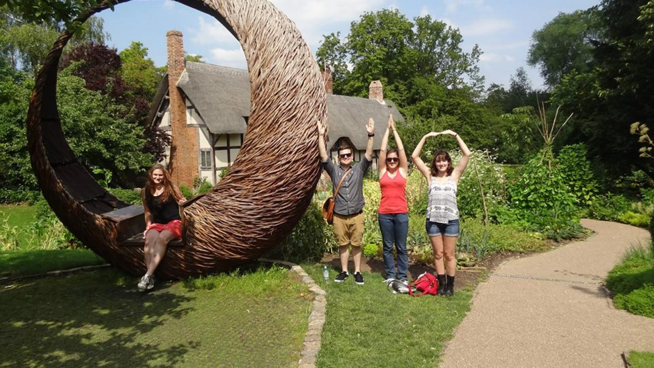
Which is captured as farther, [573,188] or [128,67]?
[128,67]

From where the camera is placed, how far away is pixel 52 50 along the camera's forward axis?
536 centimetres

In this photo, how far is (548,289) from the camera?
5.50 m

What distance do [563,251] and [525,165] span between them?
2.61m

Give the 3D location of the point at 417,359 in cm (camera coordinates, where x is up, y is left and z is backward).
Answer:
(-141, -73, -350)

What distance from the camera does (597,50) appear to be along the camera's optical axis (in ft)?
52.2

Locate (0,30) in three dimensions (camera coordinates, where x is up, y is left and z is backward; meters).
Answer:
(3.62, 7.71, -10.27)

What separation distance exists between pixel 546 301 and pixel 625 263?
198cm

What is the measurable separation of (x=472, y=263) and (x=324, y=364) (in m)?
4.10

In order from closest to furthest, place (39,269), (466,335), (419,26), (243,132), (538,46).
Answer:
1. (466,335)
2. (39,269)
3. (243,132)
4. (419,26)
5. (538,46)

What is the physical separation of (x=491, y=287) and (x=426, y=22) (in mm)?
45369

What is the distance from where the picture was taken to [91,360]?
3416 millimetres

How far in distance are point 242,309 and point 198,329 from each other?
558mm

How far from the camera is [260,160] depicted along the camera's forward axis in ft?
15.4

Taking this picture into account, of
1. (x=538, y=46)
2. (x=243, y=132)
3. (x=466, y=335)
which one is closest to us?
(x=466, y=335)

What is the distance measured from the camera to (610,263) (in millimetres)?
6859

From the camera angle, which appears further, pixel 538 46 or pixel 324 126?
pixel 538 46

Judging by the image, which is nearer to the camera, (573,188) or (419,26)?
(573,188)

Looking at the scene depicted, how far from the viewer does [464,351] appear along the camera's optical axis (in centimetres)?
371

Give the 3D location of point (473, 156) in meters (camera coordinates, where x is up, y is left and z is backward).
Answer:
(0.65, -3.46, -10.28)

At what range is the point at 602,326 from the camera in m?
4.28

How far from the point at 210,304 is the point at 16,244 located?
618 cm

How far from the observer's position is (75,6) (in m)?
3.93
